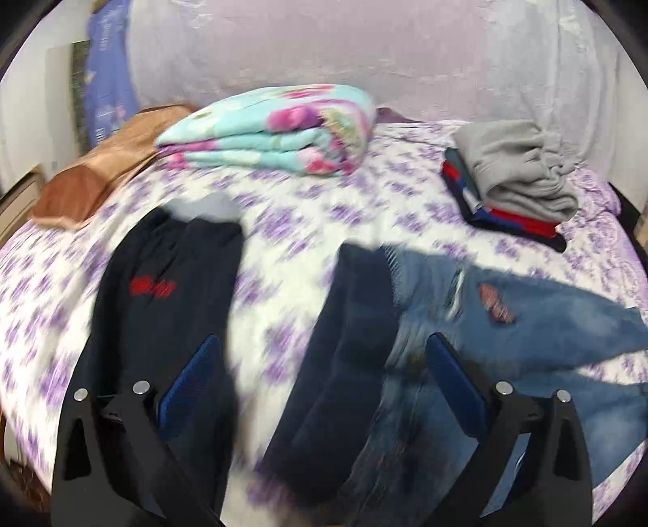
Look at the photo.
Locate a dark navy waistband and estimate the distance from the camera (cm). (344, 365), 15.4 cm
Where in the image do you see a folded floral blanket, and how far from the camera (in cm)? (275, 130), 36.6 cm
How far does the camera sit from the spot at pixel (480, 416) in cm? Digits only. 5.5
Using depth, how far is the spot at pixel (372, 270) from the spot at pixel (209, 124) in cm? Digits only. 41.7
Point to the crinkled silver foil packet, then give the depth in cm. Not in view
